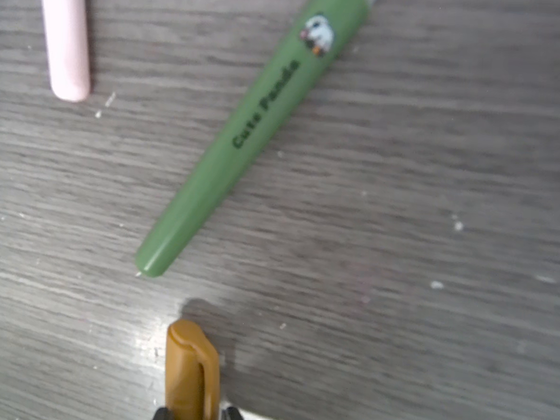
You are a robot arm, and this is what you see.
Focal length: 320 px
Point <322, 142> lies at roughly 3.4in from the camera.
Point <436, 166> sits 3.4in from the camera.
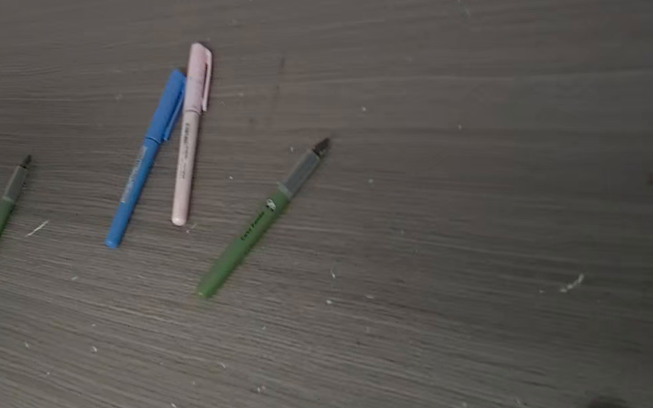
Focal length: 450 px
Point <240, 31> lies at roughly 13.9in from the camera.
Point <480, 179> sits 11.0in from the camera.
